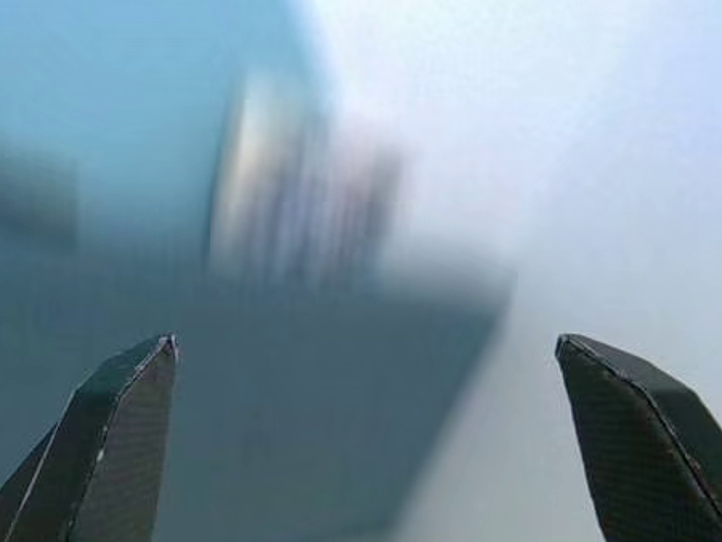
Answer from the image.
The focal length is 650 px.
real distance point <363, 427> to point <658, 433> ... 78cm
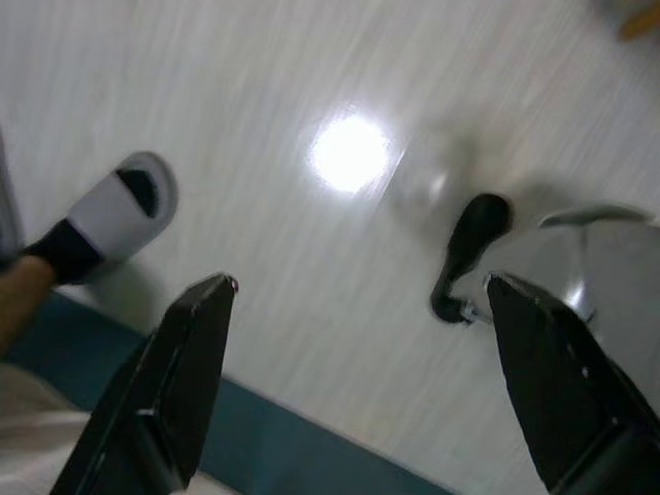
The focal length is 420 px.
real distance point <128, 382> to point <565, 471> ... 8cm
